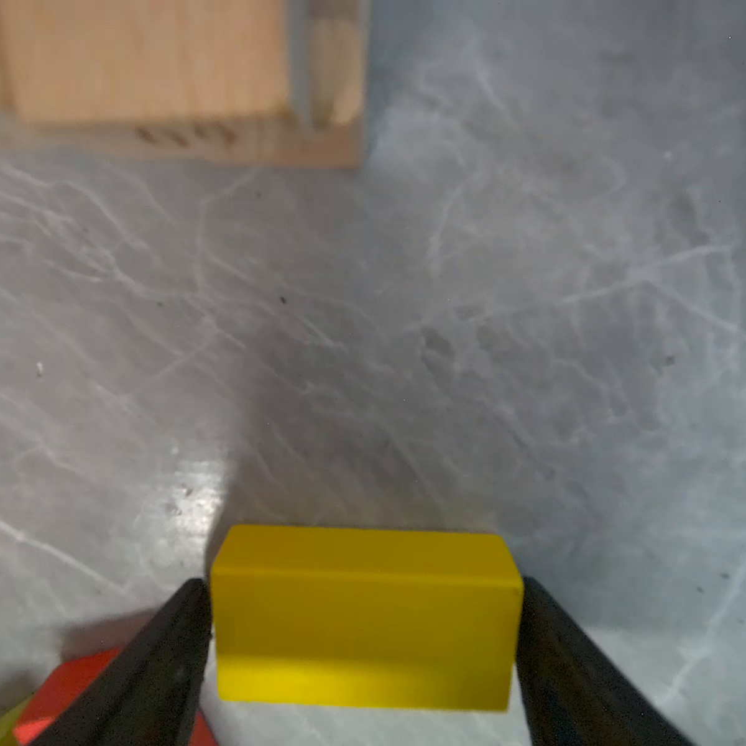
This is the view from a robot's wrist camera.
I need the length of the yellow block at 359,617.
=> Around 2.3 inches, longest side.
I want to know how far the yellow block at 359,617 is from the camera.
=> The yellow block at 359,617 sits about 3.2 inches away.
